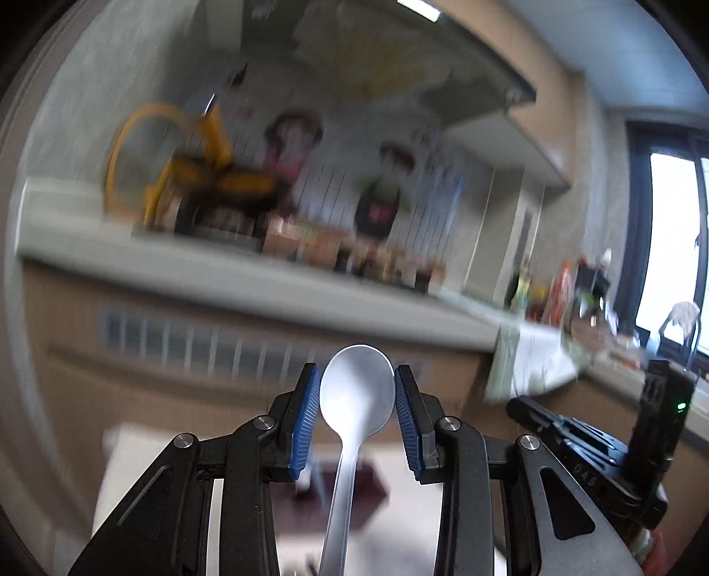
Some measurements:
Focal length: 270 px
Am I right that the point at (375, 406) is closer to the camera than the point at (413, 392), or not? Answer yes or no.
no
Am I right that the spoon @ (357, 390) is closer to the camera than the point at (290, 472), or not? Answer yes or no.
no
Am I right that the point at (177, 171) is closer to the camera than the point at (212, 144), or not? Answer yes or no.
no
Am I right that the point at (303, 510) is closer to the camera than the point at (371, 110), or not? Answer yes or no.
yes
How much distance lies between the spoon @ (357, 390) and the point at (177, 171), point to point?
54.4 centimetres
